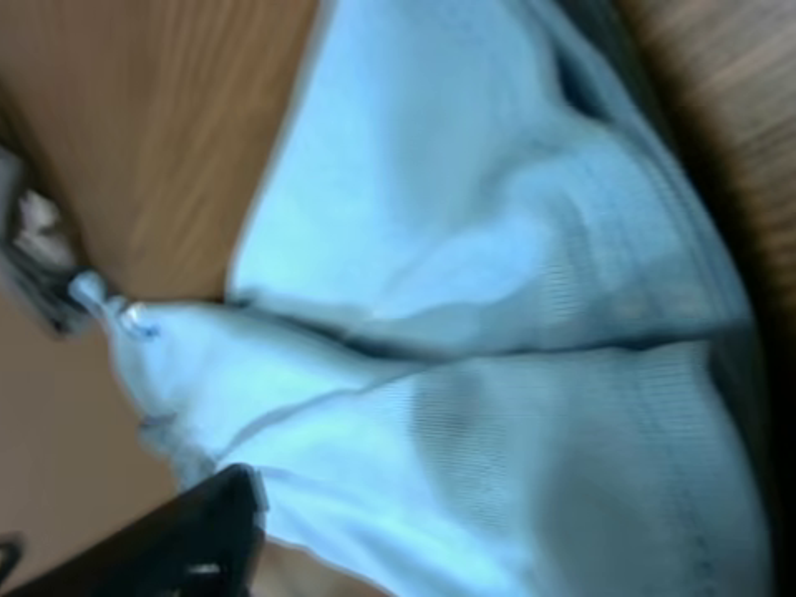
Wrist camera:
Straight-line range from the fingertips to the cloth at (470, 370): three centimetres.
